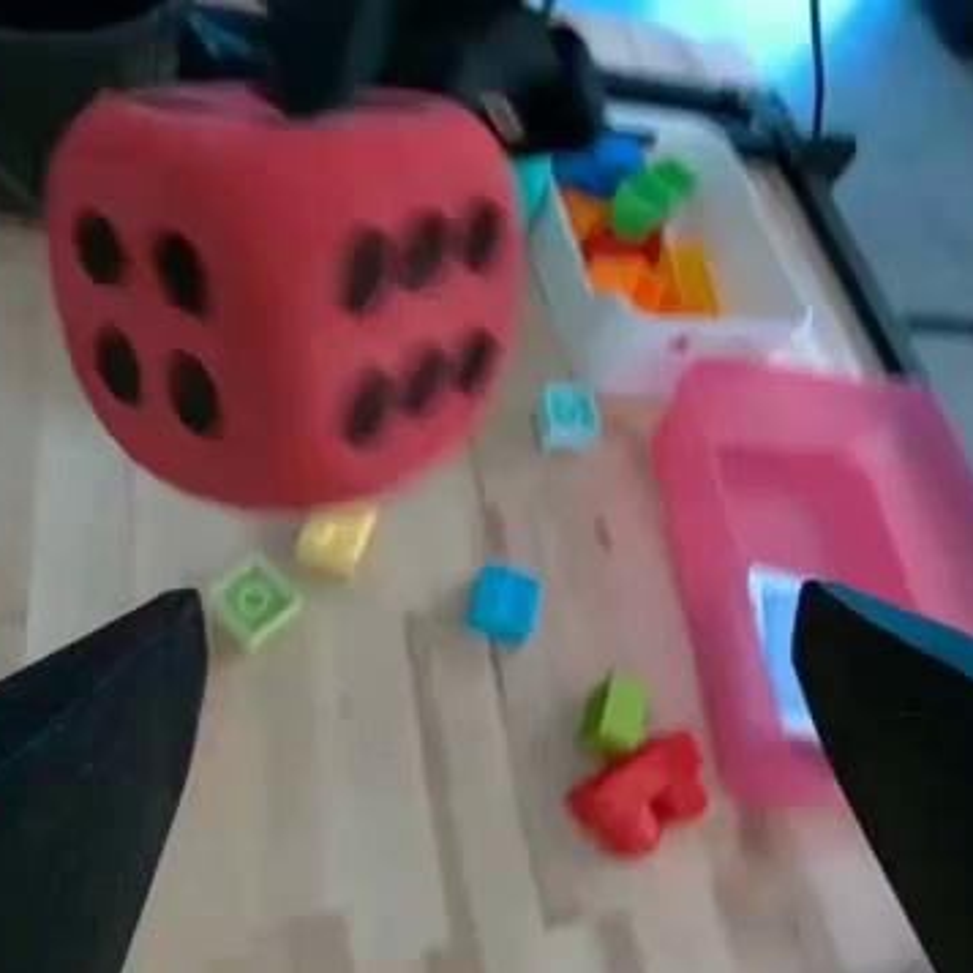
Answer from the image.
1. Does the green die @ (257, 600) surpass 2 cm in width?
yes
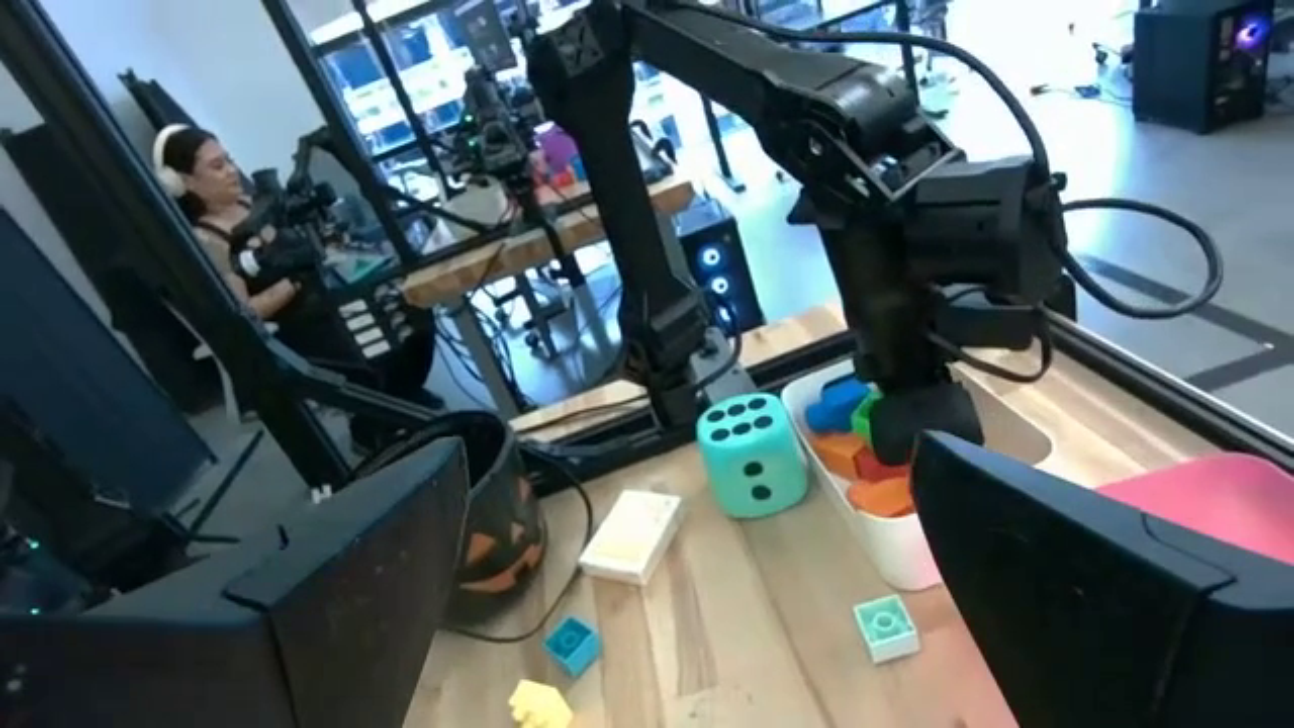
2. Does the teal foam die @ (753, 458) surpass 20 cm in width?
no
